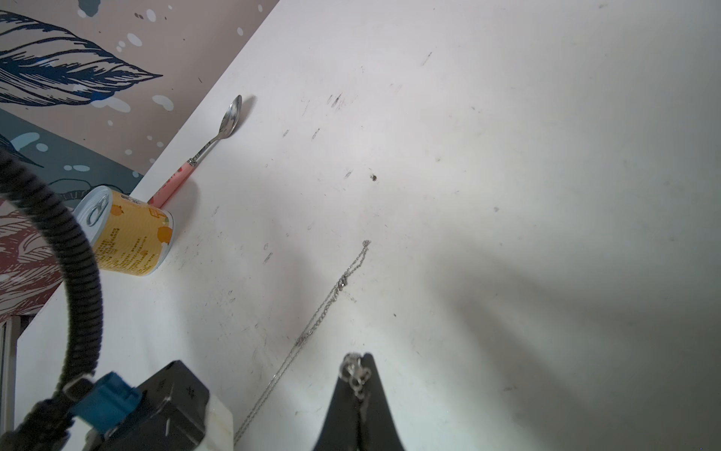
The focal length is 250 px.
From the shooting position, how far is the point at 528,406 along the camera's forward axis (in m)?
0.120

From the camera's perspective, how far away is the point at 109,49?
0.332 metres

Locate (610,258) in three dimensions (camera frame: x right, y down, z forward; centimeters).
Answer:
(12.6, 1.6, 12.6)

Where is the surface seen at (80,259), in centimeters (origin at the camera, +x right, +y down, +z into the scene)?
(-11.4, 1.4, 10.3)

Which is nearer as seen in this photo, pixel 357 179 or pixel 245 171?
pixel 357 179

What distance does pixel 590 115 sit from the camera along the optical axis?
0.152 meters

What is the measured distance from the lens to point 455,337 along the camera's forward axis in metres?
0.142

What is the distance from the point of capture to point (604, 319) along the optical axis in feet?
0.392

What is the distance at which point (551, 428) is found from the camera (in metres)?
0.115

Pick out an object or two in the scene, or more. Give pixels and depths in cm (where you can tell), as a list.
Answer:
- pink-handled spoon (231, 117): 30.4 cm
- can (124, 234): 24.3 cm
- strand (323, 308)

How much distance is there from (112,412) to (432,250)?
0.545ft

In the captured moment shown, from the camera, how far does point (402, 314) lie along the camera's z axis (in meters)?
0.157

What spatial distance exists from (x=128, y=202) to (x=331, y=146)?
8.38 inches

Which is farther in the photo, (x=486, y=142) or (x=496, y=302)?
(x=486, y=142)

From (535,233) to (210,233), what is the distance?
278mm

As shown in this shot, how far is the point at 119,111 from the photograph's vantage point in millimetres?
366

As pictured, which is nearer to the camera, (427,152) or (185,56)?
(427,152)

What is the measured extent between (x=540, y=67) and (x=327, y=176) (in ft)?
0.564
